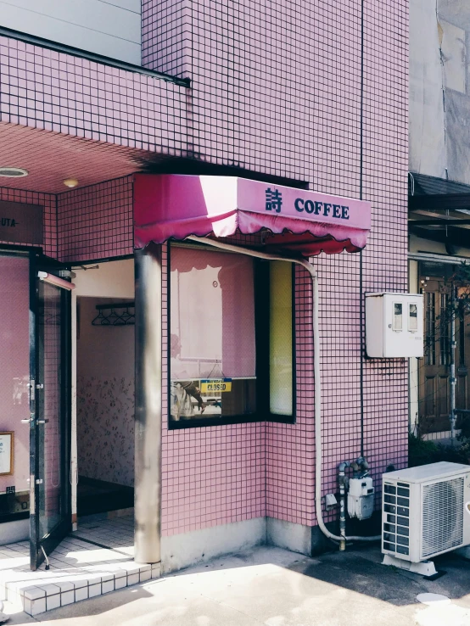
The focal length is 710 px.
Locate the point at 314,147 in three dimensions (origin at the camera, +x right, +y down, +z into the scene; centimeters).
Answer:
(81, -169, 724)

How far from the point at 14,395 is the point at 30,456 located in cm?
129

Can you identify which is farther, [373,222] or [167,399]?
[373,222]

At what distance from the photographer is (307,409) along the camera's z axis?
709cm

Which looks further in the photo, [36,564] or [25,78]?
[36,564]

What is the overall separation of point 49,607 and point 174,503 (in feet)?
4.57

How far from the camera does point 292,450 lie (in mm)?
7191

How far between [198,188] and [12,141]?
151cm

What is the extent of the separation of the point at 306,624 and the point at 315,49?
5419 millimetres

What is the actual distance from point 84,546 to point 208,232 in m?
3.46

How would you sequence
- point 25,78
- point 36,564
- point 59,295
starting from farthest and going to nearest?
point 59,295 → point 36,564 → point 25,78

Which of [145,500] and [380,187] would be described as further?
[380,187]

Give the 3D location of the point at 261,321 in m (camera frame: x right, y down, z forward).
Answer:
(0.29, 0.09, 7.62)

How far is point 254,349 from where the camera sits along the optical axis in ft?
24.8

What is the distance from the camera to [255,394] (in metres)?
7.51

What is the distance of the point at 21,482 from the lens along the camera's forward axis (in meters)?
7.25

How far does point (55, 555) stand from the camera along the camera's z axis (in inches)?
264

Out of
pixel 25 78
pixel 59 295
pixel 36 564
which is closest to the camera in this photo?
pixel 25 78

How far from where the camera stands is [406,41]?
8.26m

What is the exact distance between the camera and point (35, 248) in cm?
693

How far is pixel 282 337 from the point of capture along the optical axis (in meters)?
7.51

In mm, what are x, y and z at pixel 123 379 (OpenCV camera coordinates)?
(-1441, 860, 9156)

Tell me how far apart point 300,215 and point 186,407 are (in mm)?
2195
